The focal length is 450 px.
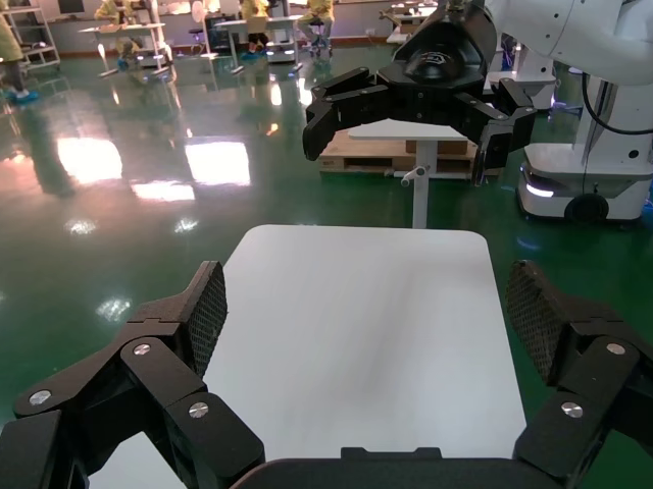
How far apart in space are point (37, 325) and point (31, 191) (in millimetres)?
1358

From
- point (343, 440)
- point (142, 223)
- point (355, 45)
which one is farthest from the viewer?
point (355, 45)

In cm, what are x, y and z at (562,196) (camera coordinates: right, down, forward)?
(111.1, -22.8, 207.0)

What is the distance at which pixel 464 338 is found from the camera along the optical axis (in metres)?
0.760

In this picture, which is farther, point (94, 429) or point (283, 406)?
point (283, 406)

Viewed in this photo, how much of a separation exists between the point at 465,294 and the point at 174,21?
19.047 ft

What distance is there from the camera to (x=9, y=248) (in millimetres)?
2286

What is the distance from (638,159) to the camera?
1.901 meters

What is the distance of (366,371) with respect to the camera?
69.5 cm

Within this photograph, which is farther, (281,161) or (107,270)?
(281,161)

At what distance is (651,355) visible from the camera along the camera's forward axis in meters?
0.102

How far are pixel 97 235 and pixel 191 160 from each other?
3.222ft

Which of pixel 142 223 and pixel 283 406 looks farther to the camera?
pixel 142 223

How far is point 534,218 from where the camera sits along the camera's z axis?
215.1 cm

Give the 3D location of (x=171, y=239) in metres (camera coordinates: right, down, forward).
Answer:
(-0.815, -0.024, 2.350)

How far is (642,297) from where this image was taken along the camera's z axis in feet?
5.422

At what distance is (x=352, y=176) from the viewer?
9.560 ft

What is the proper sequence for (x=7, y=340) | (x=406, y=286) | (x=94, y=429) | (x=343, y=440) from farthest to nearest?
(x=7, y=340), (x=406, y=286), (x=343, y=440), (x=94, y=429)

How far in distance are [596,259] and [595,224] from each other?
32.2 cm

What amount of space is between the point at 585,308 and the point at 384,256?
83.0 centimetres

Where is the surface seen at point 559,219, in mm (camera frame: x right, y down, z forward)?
(1131, -122, 2135)

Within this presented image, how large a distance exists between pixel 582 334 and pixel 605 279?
1.941m

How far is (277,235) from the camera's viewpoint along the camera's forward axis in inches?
39.47
